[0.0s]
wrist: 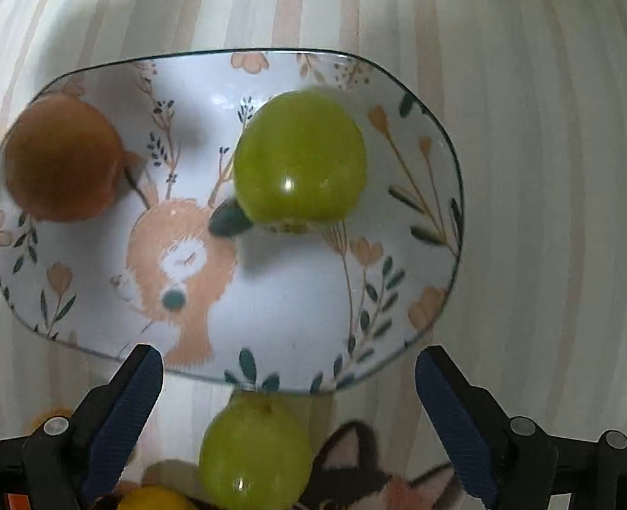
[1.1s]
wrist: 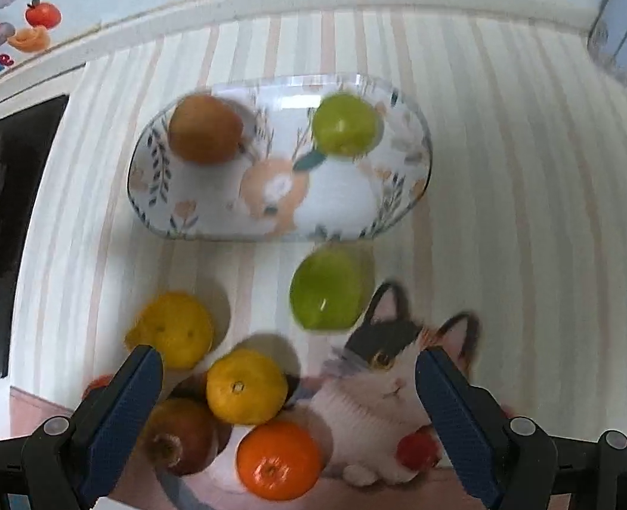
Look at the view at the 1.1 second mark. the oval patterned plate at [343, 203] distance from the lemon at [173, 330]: 0.169 m
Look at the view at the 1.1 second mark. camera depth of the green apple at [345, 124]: 0.276 m
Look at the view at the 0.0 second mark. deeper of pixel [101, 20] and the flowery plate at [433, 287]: Pixel [101, 20]
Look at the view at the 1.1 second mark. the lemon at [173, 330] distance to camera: 0.248 m
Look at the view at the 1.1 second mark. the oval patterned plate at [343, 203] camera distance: 0.308 m
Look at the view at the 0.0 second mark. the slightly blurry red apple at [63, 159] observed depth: 0.133 m
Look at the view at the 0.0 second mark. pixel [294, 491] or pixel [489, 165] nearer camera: Pixel [294, 491]
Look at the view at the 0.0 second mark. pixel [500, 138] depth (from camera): 0.178 m
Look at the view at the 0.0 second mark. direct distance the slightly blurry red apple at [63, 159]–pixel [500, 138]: 0.221 m
